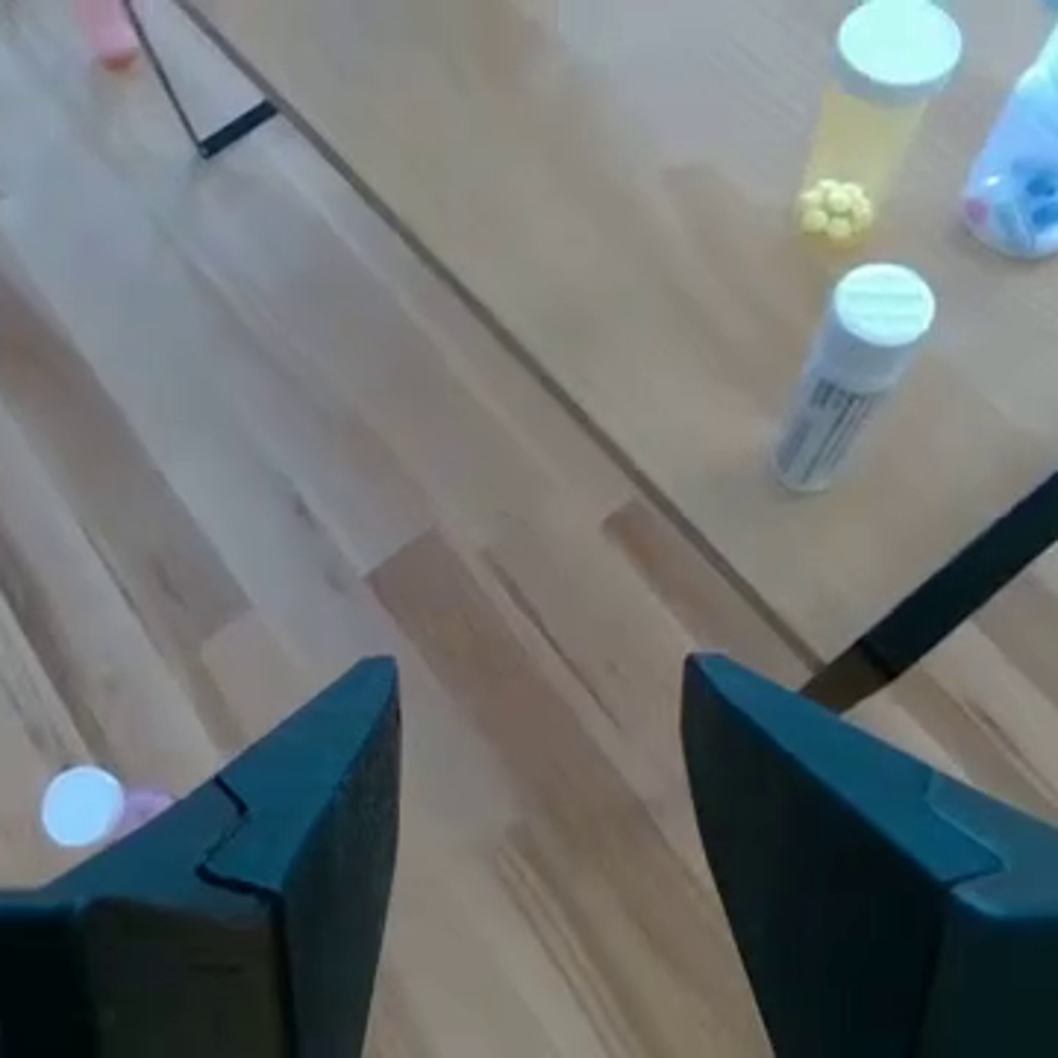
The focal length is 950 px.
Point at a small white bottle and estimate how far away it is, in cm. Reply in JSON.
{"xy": [880, 312], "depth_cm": 17.8}
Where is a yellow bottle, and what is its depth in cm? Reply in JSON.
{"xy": [853, 166], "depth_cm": 24.7}
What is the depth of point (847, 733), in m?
0.08
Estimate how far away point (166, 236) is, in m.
0.48
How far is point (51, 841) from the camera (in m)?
0.38
